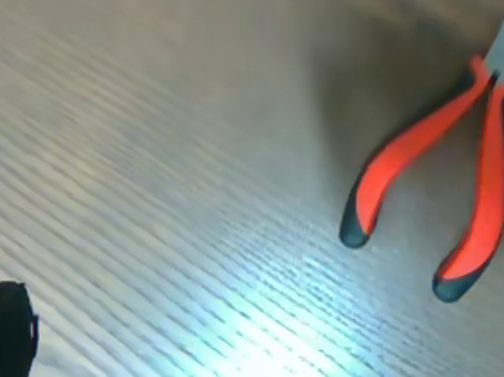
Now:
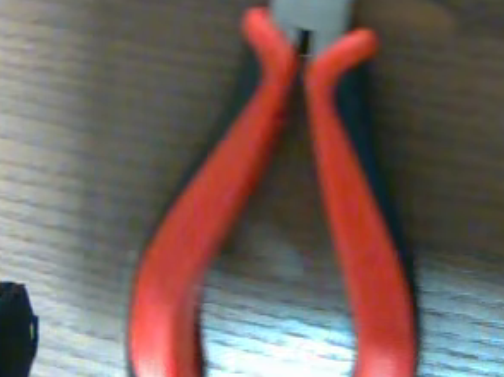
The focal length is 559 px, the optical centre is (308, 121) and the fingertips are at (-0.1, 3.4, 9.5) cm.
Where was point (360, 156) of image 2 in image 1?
out of view
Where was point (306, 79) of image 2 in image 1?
[491, 92]
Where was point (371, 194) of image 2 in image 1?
out of view
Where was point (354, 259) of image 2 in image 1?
[486, 186]
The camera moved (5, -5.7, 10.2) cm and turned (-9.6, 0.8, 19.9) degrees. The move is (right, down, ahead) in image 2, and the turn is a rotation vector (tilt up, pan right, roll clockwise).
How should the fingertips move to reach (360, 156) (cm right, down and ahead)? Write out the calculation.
Same point in image 1: out of view, so can't triangulate
Estimated depth ≈ 9.1 cm
Right of the camera = (x − centre x) × depth ÷ focal length = (360 − 308) × 9.1 ÷ 559 = 0.8 cm
Down from the camera = (y − centre y) × depth ÷ focal length = (156 − 121) × 9.1 ÷ 559 = 0.6 cm
From the fingertips = (right, down, depth) − fingertips = (0.8, 0.6, 9.1) − (-0.1, 3.4, 9.5) = (0.9, -2.8, -0.4) cm
Between the fingers? no
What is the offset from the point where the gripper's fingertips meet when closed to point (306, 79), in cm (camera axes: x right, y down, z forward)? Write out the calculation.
Same point in image 1: (491, 92)
Lens distortion: small
Corrected for the turn = (491, 92) rotated by (9.6, -0.8, -19.9) degrees = (451, -63)
Shift in x = 451 − 306 = 145 px
Pixels from centre = 451 − 308 = 143 px
Depth = (focal length × move right − pixels from centre × move ahead) ÷ shift = (559 × 5 − 143 × 10.2) ÷ 145 = (2795 − 1458.6) ÷ 145 = 1336.4 ÷ 145 = 9.2 cm
Right of the camera = (x − centre x) × depth ÷ focal length = (306 − 308) × 9.2 ÷ 559 = 0.0 cm
Down from the camera = (y − centre y) × depth ÷ focal length = (79 − 121) × 9.2 ÷ 559 = -0.7 cm
From the fingertips = (right, down, depth) − fingertips = (0.0, -0.7, 9.2) − (-0.1, 3.4, 9.5) = (0.1, -4.1, -0.3) cm
Between the fingers? no
